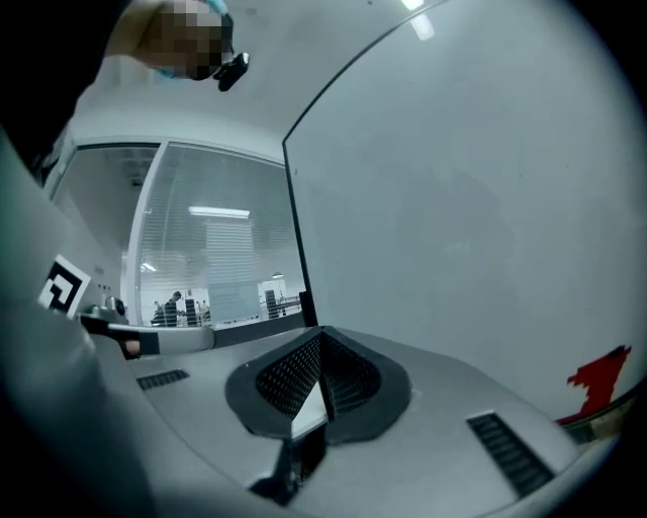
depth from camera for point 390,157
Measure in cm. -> 19.1
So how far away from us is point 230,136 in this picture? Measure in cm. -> 106.4
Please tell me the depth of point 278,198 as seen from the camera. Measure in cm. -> 121.0
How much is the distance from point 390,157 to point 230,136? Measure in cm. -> 158.7
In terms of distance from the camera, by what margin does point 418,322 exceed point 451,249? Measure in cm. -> 2.8
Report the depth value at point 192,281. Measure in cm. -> 77.5
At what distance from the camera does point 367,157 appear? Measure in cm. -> 21.9
